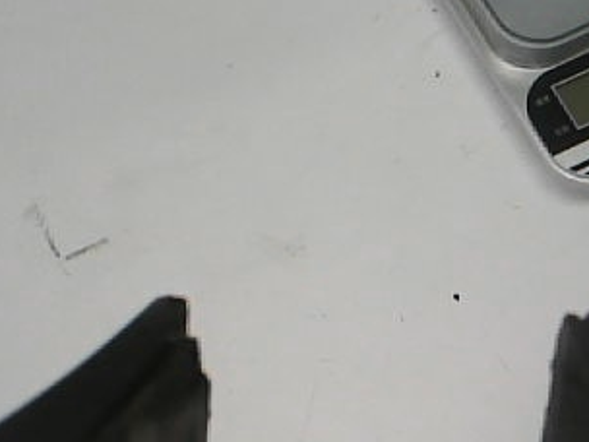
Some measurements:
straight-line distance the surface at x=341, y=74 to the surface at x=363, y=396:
13.4 cm
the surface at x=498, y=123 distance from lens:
38.0 cm
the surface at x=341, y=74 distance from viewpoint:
39.6 cm
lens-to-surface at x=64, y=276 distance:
37.6 cm
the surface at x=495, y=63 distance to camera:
36.9 cm
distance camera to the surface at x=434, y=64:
39.3 cm
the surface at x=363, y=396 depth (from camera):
34.7 cm
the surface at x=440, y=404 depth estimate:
34.3 cm
